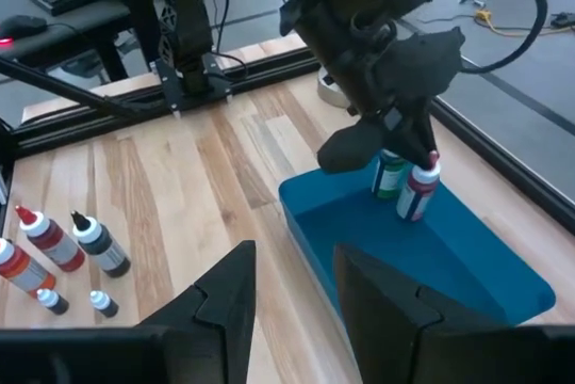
**Question:** Q: Based on the wrist camera image, which vertical direction must the end effector shift to point directly at the teal tray @ (474,268)?
**Answer:** down

**Question:** Left or right: where is the red food coloring bottle @ (417,190) relative to the jaws?
**Answer:** right

**Question:** The gripper tips — how far from the green bottle @ (388,176)? Use cm. Number only.
**Answer:** 38.2

**Question:** To get my fingers lined up with the teal tray @ (474,268), which way and how far do I move sideways? Use cm.
**Answer:** right by 23.9

**Question:** How far should I advance the hand so its fingertips are level with the red food coloring bottle @ (417,190)? Use cm. Number only.
**Answer:** 28.2

